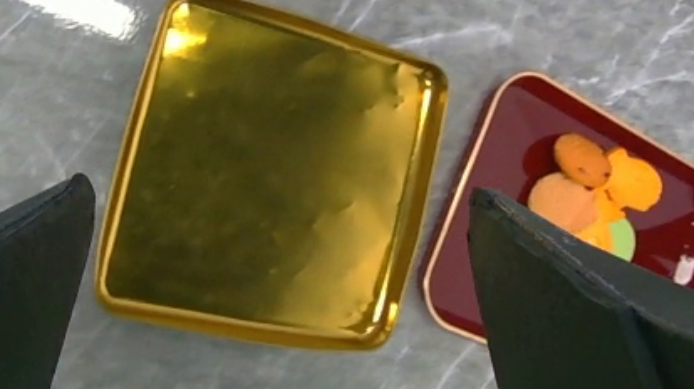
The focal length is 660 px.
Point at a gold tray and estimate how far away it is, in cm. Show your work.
Location: (275, 165)
Endpoints: (233, 335), (312, 21)
Size in the image = √((312 - 233)² + (335 - 21)²) = 324 px
Physical size ≈ 17.9 cm
Depth = focal length × physical size / size in the image = 660 × 17.9 / 324 = 36.5 cm
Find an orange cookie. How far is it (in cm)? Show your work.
Location: (580, 158)
Endpoints: (559, 137), (604, 182)
Size in the image = √((604 - 559)² + (182 - 137)²) = 64 px
Physical size ≈ 3.9 cm
Depth = focal length × physical size / size in the image = 660 × 3.9 / 64 = 40.2 cm
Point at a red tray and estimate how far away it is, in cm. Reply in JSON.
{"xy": [693, 223], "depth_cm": 48.1}
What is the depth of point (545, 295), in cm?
10.1
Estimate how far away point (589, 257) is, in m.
0.100
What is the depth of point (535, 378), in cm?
10.5
